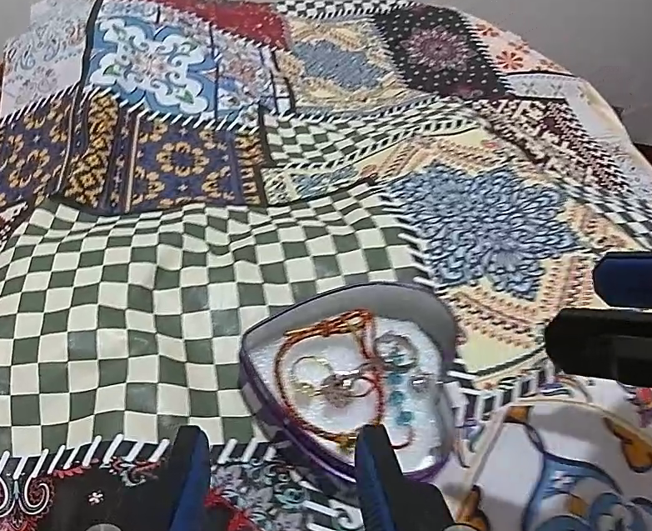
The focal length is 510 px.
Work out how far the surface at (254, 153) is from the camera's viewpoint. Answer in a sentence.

From the lens, the surface at (254, 153) is about 0.427 metres away.

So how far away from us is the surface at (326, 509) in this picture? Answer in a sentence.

Looking through the camera, the surface at (326, 509) is about 0.196 metres away.

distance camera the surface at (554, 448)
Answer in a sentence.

Seen from the camera, the surface at (554, 448) lies at a depth of 0.195 metres.

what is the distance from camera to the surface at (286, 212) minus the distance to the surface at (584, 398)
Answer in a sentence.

The surface at (286, 212) is farther from the camera than the surface at (584, 398) by 0.142 metres.

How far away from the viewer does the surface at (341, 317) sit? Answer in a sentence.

Seen from the camera, the surface at (341, 317) lies at a depth of 0.234 metres.

